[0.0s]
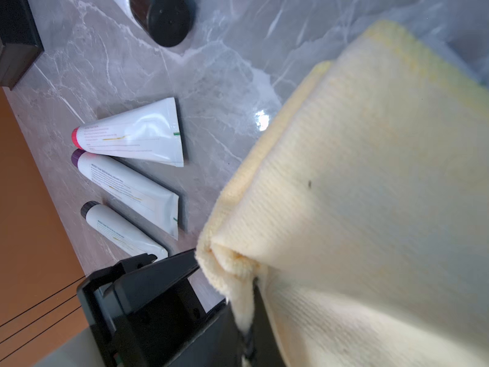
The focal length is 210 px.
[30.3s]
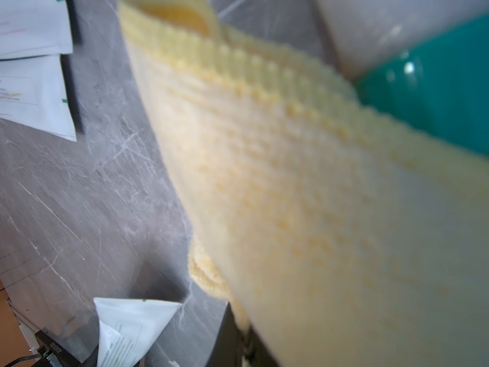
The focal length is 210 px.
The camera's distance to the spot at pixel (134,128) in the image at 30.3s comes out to 4.6 in.
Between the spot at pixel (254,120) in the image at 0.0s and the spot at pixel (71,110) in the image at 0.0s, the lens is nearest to the spot at pixel (254,120) in the image at 0.0s.
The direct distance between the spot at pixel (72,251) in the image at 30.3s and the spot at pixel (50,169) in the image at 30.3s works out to 3.3 in.
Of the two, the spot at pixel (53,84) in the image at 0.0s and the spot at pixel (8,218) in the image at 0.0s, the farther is the spot at pixel (8,218) in the image at 0.0s.
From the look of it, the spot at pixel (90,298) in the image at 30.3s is 9.2 in from the camera.
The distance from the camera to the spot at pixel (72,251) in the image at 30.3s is 8.6 in.
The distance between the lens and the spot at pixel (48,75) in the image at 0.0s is 12.0 in.
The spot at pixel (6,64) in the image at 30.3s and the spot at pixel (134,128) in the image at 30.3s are 4.5 in apart.
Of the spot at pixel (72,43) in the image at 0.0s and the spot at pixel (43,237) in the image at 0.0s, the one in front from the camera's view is the spot at pixel (72,43) in the image at 0.0s.
